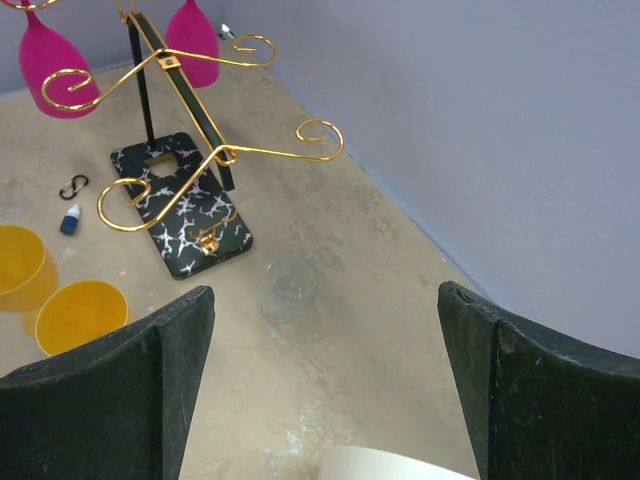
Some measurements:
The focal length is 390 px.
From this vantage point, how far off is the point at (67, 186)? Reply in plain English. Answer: It's roughly 62.9 cm from the lens.
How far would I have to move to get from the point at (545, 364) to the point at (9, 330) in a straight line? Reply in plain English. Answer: Roughly 64.4 cm in a straight line.
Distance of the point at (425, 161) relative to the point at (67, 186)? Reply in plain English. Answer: 60.4 cm
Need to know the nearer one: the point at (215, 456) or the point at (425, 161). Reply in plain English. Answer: Looks like the point at (215, 456).
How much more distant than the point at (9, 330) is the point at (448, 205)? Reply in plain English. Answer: The point at (448, 205) is farther by 19.6 cm.
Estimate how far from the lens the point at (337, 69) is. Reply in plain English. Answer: Looks like 74.8 cm.
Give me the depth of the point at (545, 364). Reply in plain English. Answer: 7.6 cm or so.
